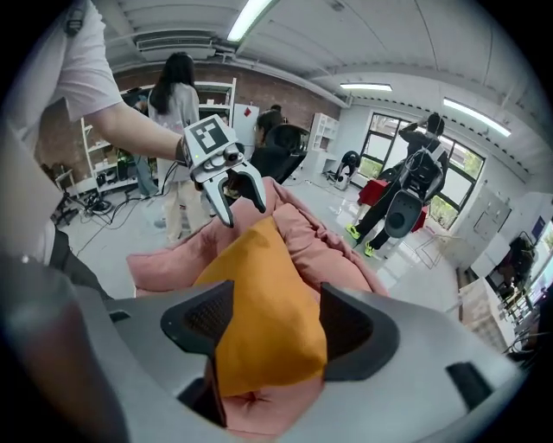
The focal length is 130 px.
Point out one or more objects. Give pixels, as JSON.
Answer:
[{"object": "pillow", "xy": [263, 302]}]

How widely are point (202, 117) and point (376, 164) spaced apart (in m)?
5.056

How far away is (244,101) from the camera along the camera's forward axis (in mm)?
2452

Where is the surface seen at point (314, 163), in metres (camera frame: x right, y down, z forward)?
(1.202, -1.795, 3.880)

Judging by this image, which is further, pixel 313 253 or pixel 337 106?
pixel 337 106

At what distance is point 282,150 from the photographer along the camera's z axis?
0.749 metres

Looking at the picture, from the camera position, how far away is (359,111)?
319.6cm

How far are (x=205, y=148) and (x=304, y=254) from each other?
28.7cm

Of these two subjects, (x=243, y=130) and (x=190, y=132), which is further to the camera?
(x=243, y=130)

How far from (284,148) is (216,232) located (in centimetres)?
62.9

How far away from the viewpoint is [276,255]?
247 mm

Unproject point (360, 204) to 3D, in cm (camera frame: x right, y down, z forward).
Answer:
(122.7, -21.8, 170.3)

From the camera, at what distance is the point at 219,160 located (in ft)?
0.724

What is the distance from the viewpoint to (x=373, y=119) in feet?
9.953

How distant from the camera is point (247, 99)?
244.5 centimetres

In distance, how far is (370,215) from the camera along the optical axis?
1452mm

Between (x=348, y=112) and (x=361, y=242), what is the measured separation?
4663mm

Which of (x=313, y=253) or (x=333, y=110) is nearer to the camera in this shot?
(x=313, y=253)
